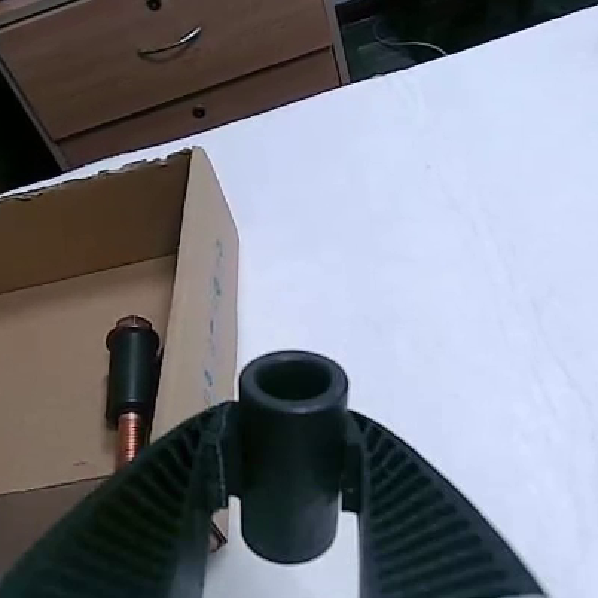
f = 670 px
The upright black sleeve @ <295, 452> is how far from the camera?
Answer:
11.8 cm
